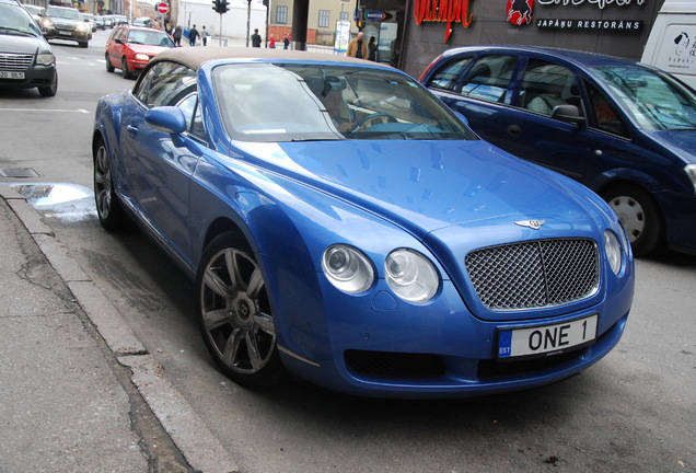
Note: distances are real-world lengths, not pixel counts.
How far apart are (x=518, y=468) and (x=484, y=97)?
18.0 ft

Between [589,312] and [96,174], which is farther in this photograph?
[96,174]

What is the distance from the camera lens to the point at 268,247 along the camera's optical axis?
2988 millimetres

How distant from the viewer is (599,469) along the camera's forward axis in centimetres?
287

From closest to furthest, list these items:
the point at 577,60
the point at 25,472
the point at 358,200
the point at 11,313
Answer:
the point at 25,472 < the point at 358,200 < the point at 11,313 < the point at 577,60

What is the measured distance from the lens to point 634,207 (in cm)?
624

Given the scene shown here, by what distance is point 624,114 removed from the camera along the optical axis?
6.40 metres

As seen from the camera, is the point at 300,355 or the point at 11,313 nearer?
the point at 300,355

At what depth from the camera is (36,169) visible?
780 cm

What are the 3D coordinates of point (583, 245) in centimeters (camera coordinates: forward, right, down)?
(316, 102, 4)

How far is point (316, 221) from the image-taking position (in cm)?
289

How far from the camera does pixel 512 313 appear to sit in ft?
9.27

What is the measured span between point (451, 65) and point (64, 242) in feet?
16.0

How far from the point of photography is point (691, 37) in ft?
32.2

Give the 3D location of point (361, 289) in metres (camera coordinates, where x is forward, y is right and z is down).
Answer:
(2.73, 0.05, 0.20)

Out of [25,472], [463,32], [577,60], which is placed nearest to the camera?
[25,472]

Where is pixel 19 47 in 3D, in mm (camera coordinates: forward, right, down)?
(13141, -5904, -3389)

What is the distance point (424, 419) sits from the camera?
3184mm

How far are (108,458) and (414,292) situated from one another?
50.2 inches

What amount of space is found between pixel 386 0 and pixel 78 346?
73.3ft

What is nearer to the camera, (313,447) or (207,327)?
(313,447)

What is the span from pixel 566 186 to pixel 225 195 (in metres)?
1.69

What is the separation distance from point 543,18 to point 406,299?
55.6 feet
